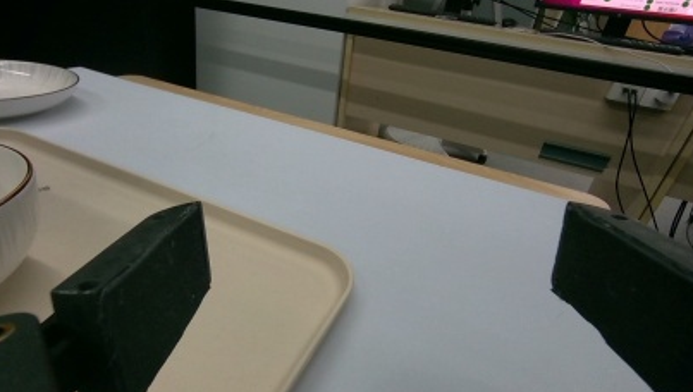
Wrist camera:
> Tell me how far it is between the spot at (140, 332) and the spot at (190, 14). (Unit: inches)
Around 59.7 in.
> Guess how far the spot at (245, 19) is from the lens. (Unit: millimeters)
Around 1520 mm.
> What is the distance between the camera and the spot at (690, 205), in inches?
Around 51.5 in.
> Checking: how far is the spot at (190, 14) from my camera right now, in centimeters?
Around 132.0 cm.
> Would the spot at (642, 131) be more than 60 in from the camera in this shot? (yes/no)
No.
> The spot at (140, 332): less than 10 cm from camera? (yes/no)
Yes.
